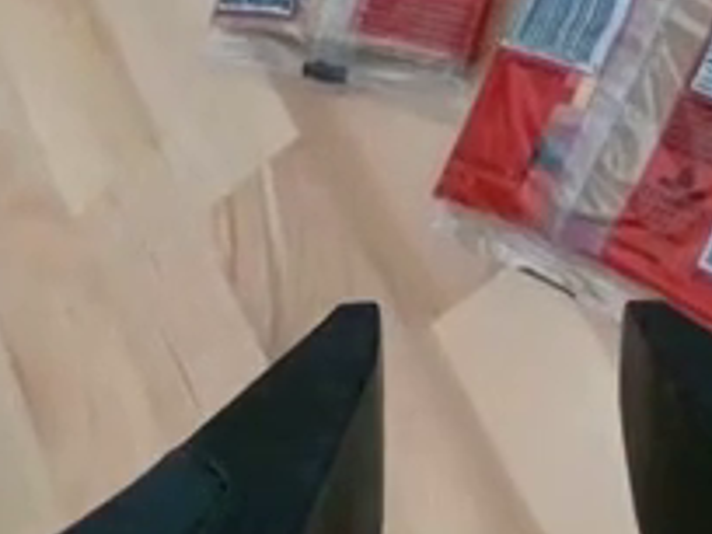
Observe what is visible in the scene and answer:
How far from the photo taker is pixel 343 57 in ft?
1.182

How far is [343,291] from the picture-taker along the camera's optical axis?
0.347 metres

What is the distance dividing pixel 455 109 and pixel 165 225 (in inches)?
4.36

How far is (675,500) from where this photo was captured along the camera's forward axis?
91 millimetres

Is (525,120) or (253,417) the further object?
(525,120)

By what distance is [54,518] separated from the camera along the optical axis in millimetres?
388

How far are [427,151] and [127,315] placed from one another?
0.396ft

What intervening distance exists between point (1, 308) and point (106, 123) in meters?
0.077

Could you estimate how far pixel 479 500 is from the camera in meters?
0.315

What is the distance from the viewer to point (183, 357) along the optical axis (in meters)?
0.373

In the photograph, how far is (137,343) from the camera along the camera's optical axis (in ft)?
1.256

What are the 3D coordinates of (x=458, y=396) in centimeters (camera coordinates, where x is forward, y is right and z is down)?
(32.3, 2.9, 3.6)

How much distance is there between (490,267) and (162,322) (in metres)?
0.118

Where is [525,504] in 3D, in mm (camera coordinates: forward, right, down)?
(309, 46, 63)

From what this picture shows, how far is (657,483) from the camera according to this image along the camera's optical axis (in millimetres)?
94

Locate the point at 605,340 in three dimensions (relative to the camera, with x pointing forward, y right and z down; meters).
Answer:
(0.305, 0.067, 0.019)

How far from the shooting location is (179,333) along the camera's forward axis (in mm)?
375

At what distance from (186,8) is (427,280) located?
0.461 feet

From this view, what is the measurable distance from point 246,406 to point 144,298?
31.0cm
